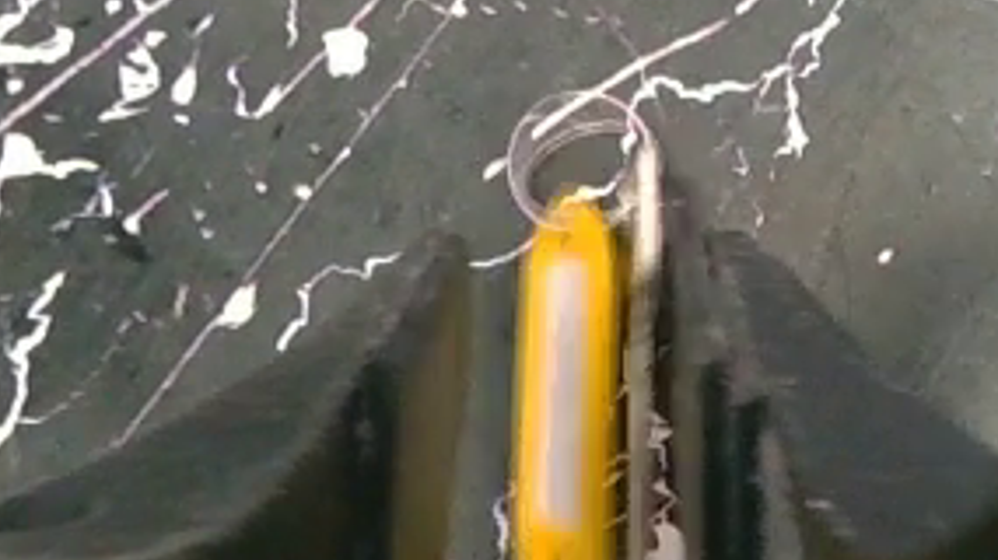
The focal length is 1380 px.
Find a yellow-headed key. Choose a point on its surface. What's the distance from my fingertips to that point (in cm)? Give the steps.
Where the fingertips would meet: pixel (571, 252), depth ≈ 14.9 cm
Yellow-headed key: pixel (569, 278), depth ≈ 15.1 cm
Ahead = object depth - fingertip depth = 15.1 - 14.9 = 0.2 cm
Right of the fingertips ≈ 0.0 cm
Down from the fingertips ≈ 0.3 cm
Straight-line distance = sqrt(ahead^2 + right^2 + down^2) = sqrt(0.2^2 + 0.0^2 + 0.3^2) = 0.4 cm
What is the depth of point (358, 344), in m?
0.104
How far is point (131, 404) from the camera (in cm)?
17.9
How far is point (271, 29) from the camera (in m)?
0.185
